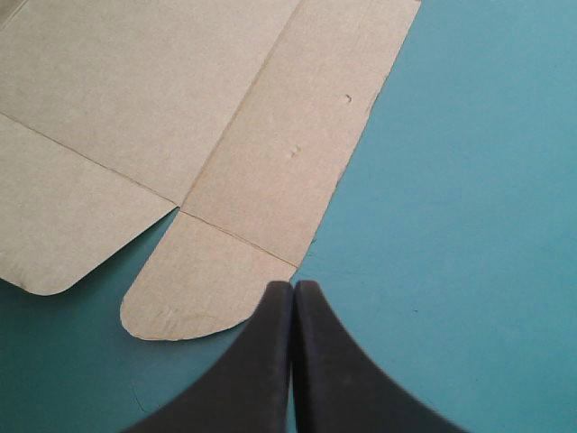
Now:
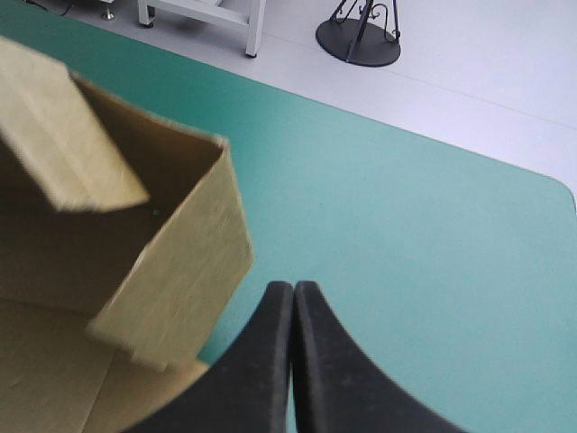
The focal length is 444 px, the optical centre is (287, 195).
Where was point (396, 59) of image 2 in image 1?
out of view
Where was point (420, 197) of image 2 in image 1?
out of view
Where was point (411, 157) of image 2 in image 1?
out of view
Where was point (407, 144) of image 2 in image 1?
out of view
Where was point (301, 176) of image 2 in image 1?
out of view
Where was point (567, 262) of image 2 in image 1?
out of view
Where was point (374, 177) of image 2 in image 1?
out of view
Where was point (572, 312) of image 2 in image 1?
out of view
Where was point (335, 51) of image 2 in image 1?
out of view
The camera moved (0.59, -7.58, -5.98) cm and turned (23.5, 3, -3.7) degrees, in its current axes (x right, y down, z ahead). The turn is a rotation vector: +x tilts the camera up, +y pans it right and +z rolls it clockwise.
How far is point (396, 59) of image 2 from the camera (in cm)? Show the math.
In image 1: out of view, so can't triangulate
Depth by eye ≈ 227.9 cm
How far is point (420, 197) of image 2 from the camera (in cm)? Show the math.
In image 1: out of view, so can't triangulate
Depth by eye ≈ 61.6 cm
